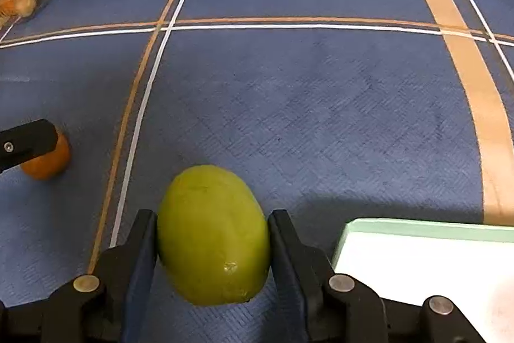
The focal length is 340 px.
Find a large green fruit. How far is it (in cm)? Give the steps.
Location: (212, 225)
Edge pixels: (158, 239), (267, 230)
Apparent span = sqrt((267 - 158)^2 + (239 - 230)^2) = 109 px
Real span ≈ 3.4 cm
Depth = focal length * real span / apparent span = 340 * 3.4 / 109 = 10.6 cm
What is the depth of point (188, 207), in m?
0.101
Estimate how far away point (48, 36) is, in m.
0.277
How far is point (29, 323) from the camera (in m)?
0.064
